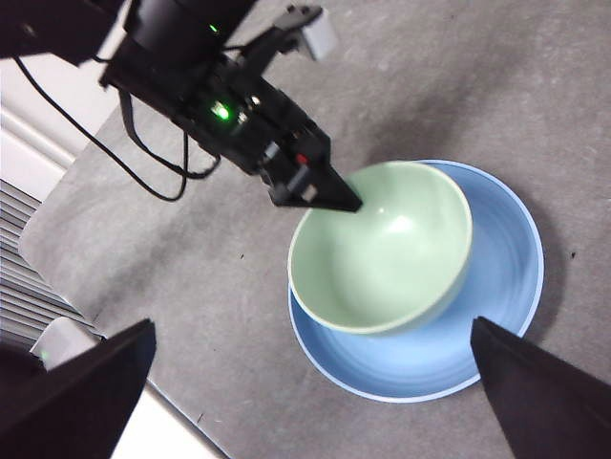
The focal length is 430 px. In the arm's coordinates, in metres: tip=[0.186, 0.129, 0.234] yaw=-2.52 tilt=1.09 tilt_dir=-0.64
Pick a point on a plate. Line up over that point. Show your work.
Plate: pixel (423, 363)
Going straight down, the gripper lands at: (482, 453)
Error right in the picture ≈ -0.026 m
Error up in the picture ≈ 0.058 m
Picture right, in the arm's axes = (cos(yaw), sin(yaw)) = (cos(-2.52), sin(-2.52)) = (-0.813, -0.582)
Picture up, in the arm's axes = (-sin(yaw), cos(yaw)) = (0.582, -0.813)
Move = error right × picture right + error up × picture up = -0.026 × (-0.813, -0.582) + 0.058 × (0.582, -0.813) = (0.055, -0.032) m
New position = tip + move = (0.186, 0.129) + (0.055, -0.032) = (0.241, 0.097) m
Distance to move = √(0.055² + (-0.032)²) = 0.064 m
Lined up before moving (within 0.02 m)? 0.064 ≥ 0.02, so no
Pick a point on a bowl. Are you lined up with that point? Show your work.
Bowl: pixel (380, 268)
Going straight down, the gripper lands at: (482, 453)
Error right in the picture ≈ -0.045 m
Error up in the picture ≈ 0.134 m
Picture right, in the arm's axes = (cos(yaw), sin(yaw)) = (cos(-2.52), sin(-2.52)) = (-0.813, -0.582)
Picture up, in the arm's axes = (-sin(yaw), cos(yaw)) = (0.582, -0.813)
Move = error right × picture right + error up × picture up = -0.045 × (-0.813, -0.582) + 0.134 × (0.582, -0.813) = (0.115, -0.083) m
New position = tip + move = (0.186, 0.129) + (0.115, -0.083) = (0.301, 0.046) m
Distance to move = √(0.115² + (-0.083)²) = 0.142 m
Lined up (within 0.02 m)? 0.142 ≥ 0.02, so no
